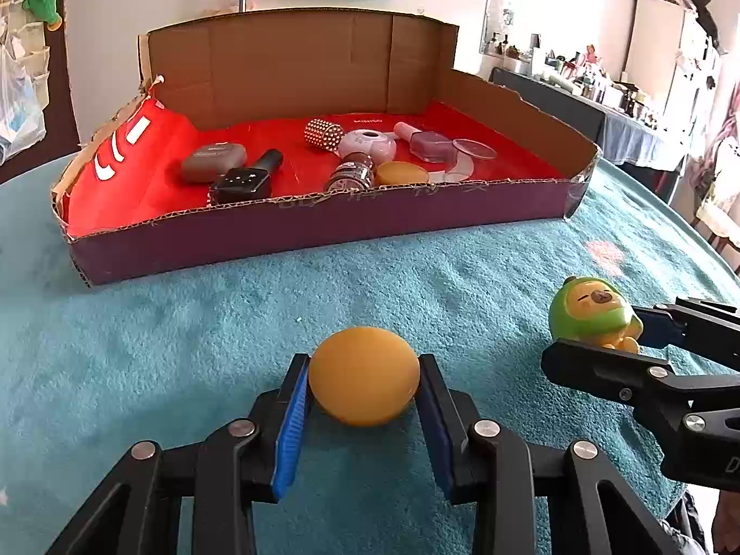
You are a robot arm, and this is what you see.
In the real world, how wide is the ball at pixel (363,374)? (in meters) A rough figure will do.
Best guess: 0.04 meters.
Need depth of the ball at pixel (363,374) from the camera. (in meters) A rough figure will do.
The depth is 0.10 meters.
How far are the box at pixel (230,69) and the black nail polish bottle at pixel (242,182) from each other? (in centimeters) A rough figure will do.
21 centimeters or so.
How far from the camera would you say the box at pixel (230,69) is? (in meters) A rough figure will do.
Roughly 0.30 meters.
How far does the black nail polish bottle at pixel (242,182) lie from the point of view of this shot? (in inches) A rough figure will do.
8 inches from the camera.
